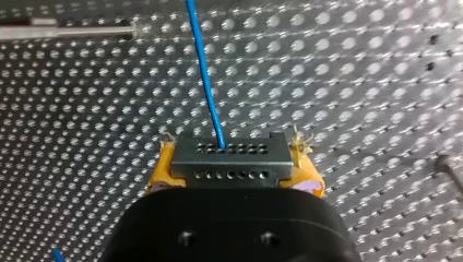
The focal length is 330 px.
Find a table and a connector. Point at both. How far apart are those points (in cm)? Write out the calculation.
Table: at (354, 82), depth ~ 27.0 cm
Connector: at (229, 166), depth ~ 11.6 cm
Offset in the image plane ~ 11.6 cm
Depth offset = 27.0 - 11.6 = 15.4 cm
Total distance = sqrt(offset in the image plane**2 + depth offset**2) = sqrt(11.6**2 + 15.4**2) = 19.3 cm
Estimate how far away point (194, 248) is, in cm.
7.0
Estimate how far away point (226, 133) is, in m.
0.321
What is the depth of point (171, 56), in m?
0.314
